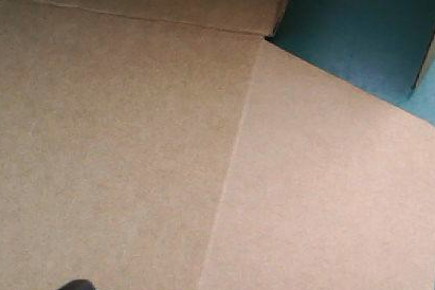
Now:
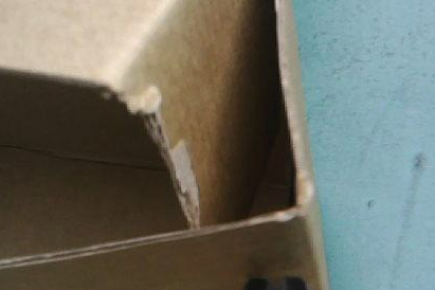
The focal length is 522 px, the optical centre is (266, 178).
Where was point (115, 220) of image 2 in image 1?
out of view
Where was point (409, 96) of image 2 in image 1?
out of view
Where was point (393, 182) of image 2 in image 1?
out of view
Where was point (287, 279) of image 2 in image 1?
on the gripper
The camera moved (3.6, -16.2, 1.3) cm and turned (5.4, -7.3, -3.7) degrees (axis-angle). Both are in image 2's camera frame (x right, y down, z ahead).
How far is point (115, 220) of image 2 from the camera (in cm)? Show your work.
In image 1: out of view, so can't triangulate
Estimated depth ≈ 30.7 cm
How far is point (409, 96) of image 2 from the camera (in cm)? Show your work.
In image 1: out of view, so can't triangulate
Estimated depth ≈ 31.6 cm
